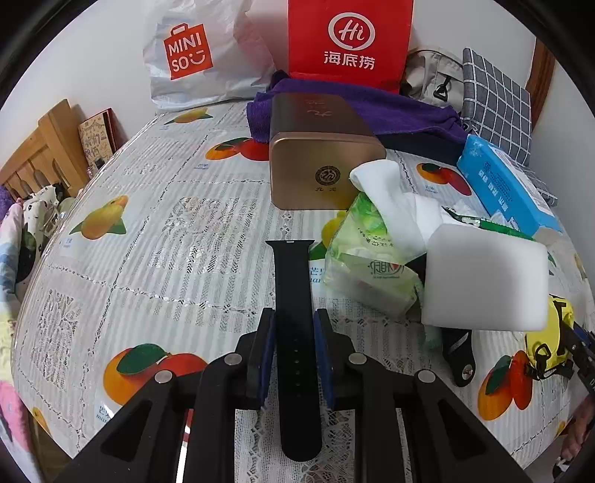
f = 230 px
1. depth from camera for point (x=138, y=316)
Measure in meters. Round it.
Close to 0.12 meters.
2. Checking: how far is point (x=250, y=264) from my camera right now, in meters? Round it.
0.15 meters.
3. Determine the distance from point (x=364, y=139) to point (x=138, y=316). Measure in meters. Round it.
My estimate is 0.19 meters.
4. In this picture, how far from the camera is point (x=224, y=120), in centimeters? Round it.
28 centimeters from the camera.
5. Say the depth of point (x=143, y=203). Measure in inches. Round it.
The camera is 7 inches from point (x=143, y=203).
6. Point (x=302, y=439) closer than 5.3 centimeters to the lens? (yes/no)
no
